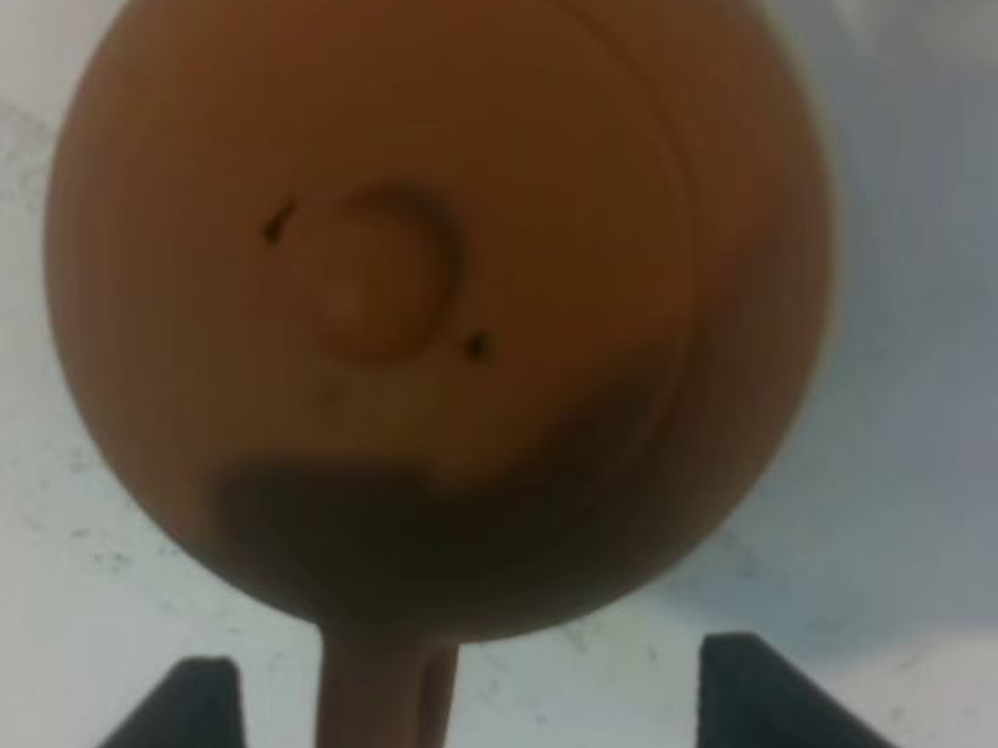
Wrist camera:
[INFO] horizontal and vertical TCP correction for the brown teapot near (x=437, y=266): 0.0 inches left and 1.8 inches up
